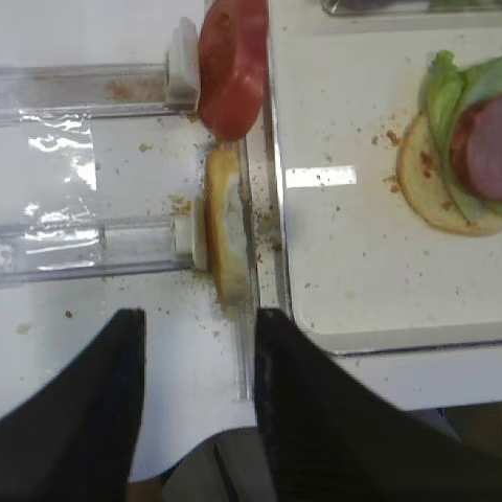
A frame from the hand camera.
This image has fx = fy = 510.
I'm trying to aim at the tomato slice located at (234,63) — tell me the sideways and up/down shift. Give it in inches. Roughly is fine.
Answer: 1 to the right / 2 up
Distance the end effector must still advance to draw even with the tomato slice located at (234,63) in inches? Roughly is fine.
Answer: 8
